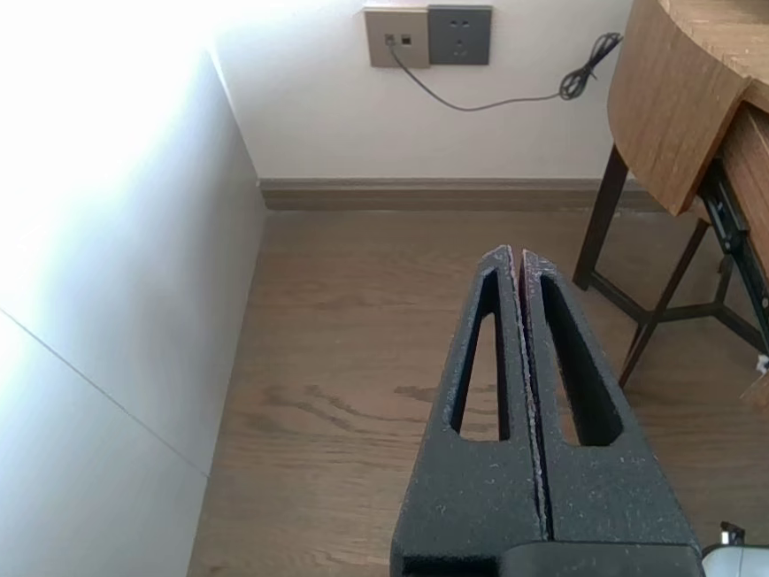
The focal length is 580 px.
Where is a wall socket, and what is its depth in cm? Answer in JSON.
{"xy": [399, 24], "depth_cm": 79.3}
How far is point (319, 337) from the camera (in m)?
0.947
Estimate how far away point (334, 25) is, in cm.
79.6
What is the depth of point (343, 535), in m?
0.782
